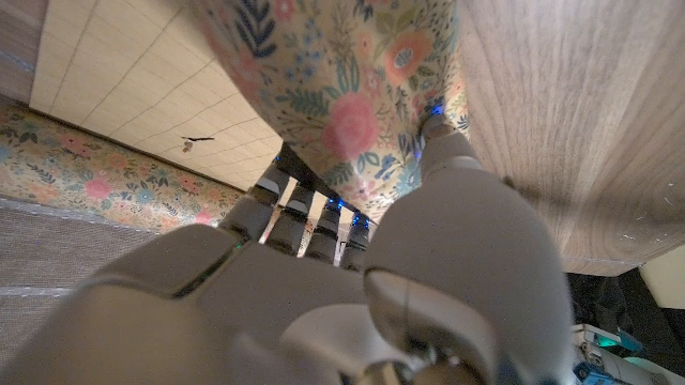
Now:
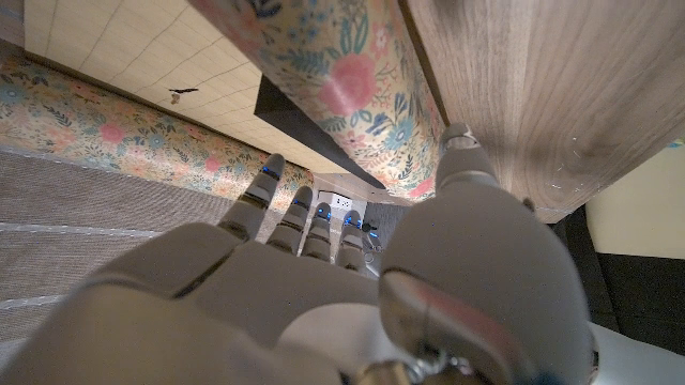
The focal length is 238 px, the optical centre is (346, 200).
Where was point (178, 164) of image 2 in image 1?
[165, 217]
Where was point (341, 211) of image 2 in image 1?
hidden
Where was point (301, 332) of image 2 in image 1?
moved
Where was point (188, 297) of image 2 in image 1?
on the gripper
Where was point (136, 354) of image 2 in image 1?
on the gripper
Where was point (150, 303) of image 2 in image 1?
on the gripper
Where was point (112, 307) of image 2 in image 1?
on the gripper
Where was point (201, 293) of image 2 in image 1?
on the gripper
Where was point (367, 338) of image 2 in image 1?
moved
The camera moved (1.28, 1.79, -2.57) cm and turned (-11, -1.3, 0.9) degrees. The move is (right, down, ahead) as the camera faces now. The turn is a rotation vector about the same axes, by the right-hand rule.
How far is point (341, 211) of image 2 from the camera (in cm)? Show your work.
In image 1: hidden, so can't triangulate
Estimated depth: about 103.8 cm
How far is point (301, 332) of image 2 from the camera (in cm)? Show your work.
In image 1: it moved, so can't triangulate
Estimated depth: about 5.8 cm
